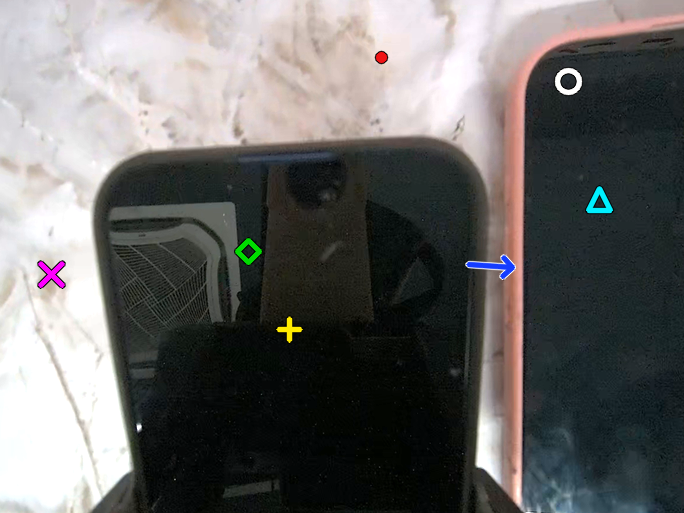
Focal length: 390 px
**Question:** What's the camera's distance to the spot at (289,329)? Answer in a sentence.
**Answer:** The camera is separated from the spot at (289,329) by 8.1 cm.

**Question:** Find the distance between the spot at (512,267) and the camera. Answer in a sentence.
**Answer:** From the viewpoint of this photo, the spot at (512,267) is 10.8 cm away.

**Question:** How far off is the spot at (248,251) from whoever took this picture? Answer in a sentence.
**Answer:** The spot at (248,251) has a depth from the camera of 7.8 cm.

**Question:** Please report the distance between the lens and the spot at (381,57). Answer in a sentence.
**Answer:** By my estimate, the spot at (381,57) is 11.9 cm from the camera.

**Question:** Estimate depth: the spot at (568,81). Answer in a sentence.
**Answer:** The distance between the lens and the spot at (568,81) is 10.3 cm.

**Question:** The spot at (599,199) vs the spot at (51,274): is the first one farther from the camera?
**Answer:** No

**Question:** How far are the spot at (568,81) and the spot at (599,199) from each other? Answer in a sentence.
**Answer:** Measured point to point, the spot at (568,81) and the spot at (599,199) are 2.8 cm apart.

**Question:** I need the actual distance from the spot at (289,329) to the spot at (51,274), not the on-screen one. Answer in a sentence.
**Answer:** The distance of the spot at (289,329) from the spot at (51,274) is about 10.8 cm.

